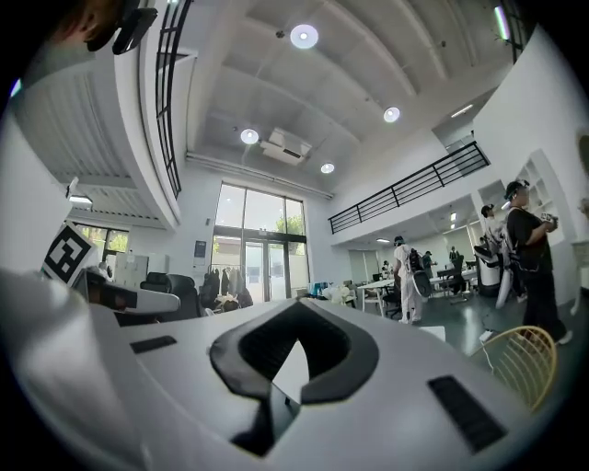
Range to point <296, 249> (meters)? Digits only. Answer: 5.544
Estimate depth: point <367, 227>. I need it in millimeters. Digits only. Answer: 4612
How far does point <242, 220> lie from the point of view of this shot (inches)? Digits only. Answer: 183.6
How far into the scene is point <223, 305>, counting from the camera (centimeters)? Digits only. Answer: 317.0
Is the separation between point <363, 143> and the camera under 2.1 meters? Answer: No.
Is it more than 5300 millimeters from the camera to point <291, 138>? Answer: No.
